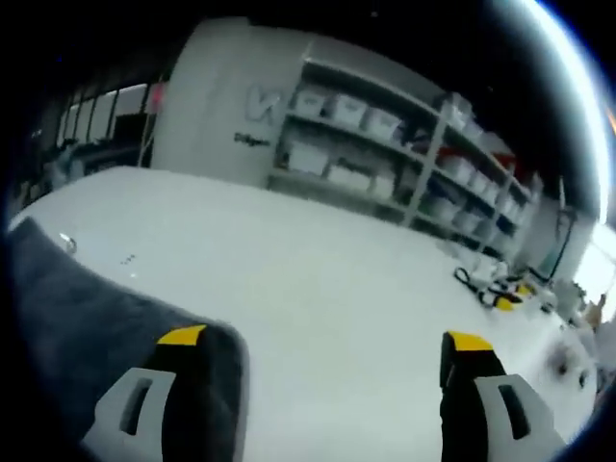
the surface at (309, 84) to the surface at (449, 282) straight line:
2.43 m
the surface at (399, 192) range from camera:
2.56 m
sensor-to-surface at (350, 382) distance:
0.17 m
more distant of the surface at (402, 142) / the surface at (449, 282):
the surface at (402, 142)
